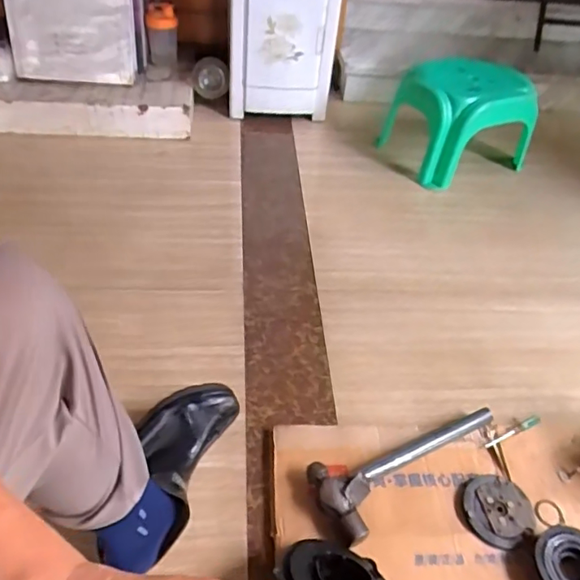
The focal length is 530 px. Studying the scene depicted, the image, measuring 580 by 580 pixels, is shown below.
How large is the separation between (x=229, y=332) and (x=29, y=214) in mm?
583

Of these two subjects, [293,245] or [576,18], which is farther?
[576,18]

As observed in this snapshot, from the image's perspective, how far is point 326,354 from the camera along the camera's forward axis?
0.979m

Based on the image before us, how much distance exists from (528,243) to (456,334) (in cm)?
43.1

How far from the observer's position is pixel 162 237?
1.166 metres

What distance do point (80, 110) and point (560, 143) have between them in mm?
1471

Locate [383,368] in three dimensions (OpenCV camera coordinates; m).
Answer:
(0.170, 0.143, 0.973)

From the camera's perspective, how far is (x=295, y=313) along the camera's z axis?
104.2cm

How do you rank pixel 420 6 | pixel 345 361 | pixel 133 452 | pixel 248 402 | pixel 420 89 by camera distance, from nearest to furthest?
pixel 133 452, pixel 248 402, pixel 345 361, pixel 420 89, pixel 420 6

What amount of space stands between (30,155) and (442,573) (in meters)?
1.287

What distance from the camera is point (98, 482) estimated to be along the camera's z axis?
0.481m

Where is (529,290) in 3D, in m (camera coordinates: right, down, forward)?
(0.527, 0.001, 1.174)

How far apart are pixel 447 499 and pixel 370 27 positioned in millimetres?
1664

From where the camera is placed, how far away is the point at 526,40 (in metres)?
2.096

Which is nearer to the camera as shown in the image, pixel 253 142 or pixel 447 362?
pixel 447 362

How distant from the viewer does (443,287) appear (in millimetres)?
1144

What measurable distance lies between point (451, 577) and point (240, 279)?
64.9cm

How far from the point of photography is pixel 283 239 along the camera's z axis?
4.010 ft

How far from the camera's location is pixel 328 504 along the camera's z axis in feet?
2.384

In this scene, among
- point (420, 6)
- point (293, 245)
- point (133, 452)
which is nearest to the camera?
point (133, 452)

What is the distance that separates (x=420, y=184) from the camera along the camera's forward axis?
4.693ft

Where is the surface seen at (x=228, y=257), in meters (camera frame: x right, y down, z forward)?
(-0.132, -0.071, 1.148)

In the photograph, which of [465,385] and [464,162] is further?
[464,162]
